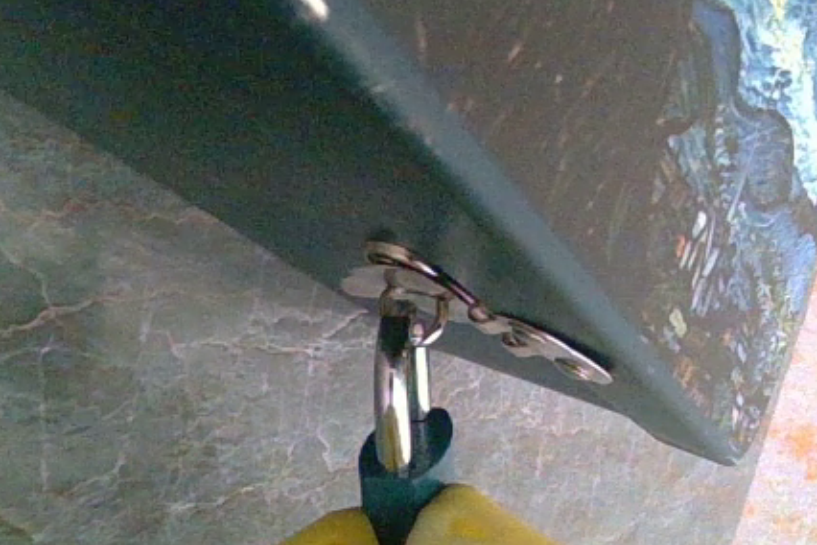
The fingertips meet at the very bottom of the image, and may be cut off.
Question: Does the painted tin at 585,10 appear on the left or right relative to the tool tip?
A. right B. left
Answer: A.

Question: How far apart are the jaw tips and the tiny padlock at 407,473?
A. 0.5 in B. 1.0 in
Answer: A.

